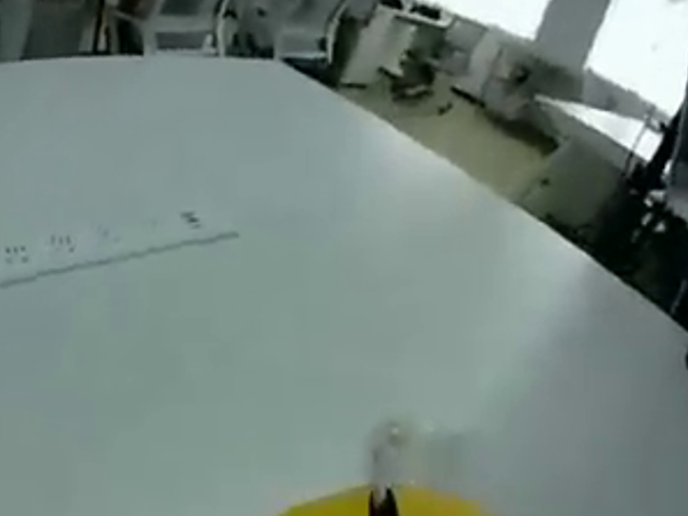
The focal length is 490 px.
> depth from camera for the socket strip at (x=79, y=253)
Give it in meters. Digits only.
0.36
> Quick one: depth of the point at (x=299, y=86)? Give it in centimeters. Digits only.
93
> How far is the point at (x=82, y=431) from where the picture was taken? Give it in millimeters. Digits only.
242
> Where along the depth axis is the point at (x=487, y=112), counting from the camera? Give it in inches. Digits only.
199
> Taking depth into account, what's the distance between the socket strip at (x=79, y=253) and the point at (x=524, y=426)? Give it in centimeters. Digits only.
38
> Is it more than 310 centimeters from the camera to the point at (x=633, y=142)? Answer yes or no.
No
